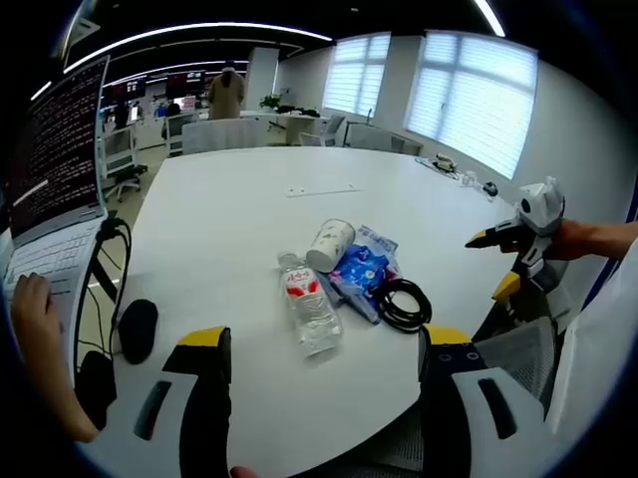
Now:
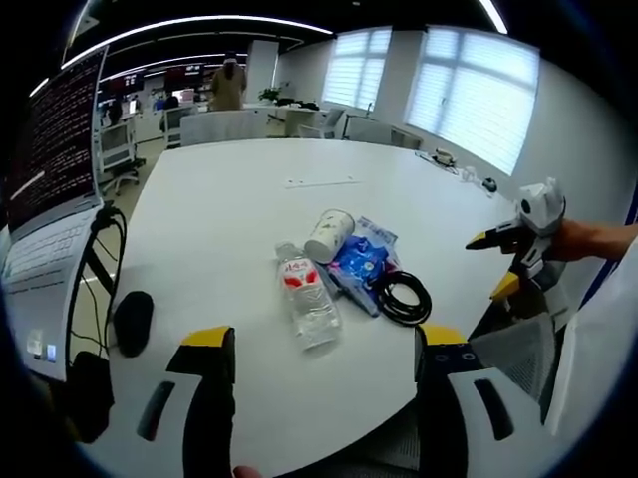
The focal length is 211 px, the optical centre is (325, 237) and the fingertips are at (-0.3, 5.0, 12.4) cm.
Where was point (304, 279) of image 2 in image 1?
[306, 289]
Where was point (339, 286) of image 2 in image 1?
[340, 294]
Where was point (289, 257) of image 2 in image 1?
[291, 267]
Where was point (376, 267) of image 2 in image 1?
[377, 275]
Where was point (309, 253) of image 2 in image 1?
[311, 263]
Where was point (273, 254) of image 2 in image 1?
[275, 263]
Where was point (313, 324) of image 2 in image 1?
[315, 332]
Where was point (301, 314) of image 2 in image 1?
[303, 322]
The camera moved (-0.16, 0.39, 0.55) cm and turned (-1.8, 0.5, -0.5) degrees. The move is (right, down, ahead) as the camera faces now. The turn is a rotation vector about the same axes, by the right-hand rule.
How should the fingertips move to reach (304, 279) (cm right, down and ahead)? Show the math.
Same point in image 1: (306, 289)
Lens distortion: small
Corrected for the turn = (306, 289) rotated by (1.8, -0.5, 0.5) degrees = (304, 282)
Shift in y = 282 - 279 = 3 px, too small to triangulate
Depth ~ 26.7 cm
Right of the camera = (x - centre x) * depth / focal length = (304 - 325) * 26.7 / 211 = -2.7 cm
Down from the camera = (y - centre y) * depth / focal length = (279 - 237) * 26.7 / 211 = 5.3 cm
From the fingertips = (right, down, depth) - fingertips = (-2.7, 5.3, 26.7) - (-0.3, 5.0, 12.4) = (-2.4, 0.3, 14.3) cm
Between the fingers? no
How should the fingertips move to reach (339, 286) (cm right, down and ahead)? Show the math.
Same point in image 1: (340, 294)
Lens distortion: small
Corrected for the turn = (340, 294) rotated by (1.8, -0.5, 0.5) degrees = (338, 287)
Shift in x = 338 - 339 = -1 px, too small to triangulate
Depth ~ 31.5 cm
Right of the camera = (x - centre x) * depth / focal length = (339 - 325) * 31.5 / 211 = 2.1 cm
Down from the camera = (y - centre y) * depth / focal length = (286 - 237) * 31.5 / 211 = 7.3 cm
From the fingertips = (right, down, depth) - fingertips = (2.1, 7.3, 31.5) - (-0.3, 5.0, 12.4) = (2.4, 2.3, 19.1) cm
Between the fingers? no
